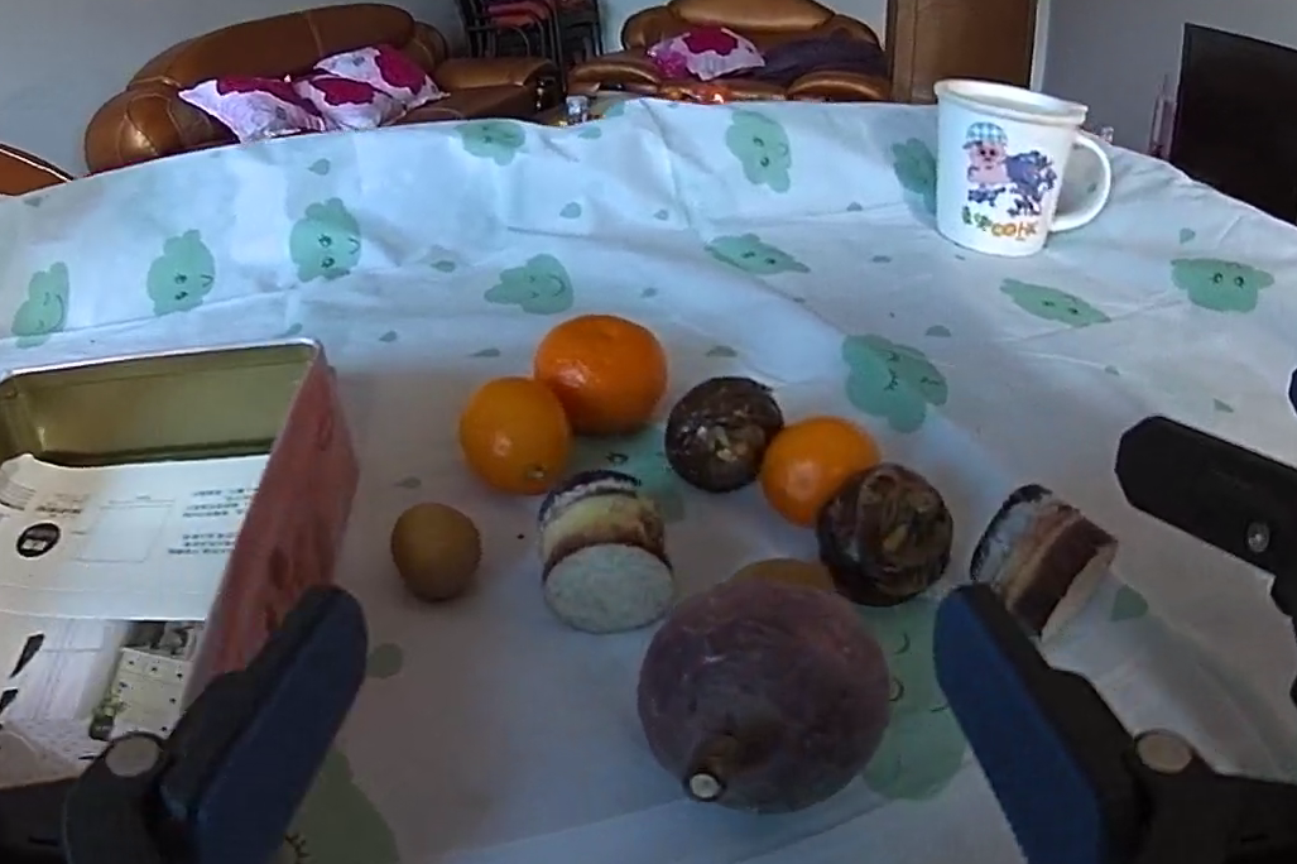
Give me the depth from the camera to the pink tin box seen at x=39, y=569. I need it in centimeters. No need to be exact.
20 cm
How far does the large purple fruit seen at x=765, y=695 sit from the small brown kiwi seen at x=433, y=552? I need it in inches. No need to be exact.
4 in
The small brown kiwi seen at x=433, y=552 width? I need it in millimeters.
25 mm
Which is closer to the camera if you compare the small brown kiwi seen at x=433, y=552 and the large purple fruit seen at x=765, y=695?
The large purple fruit
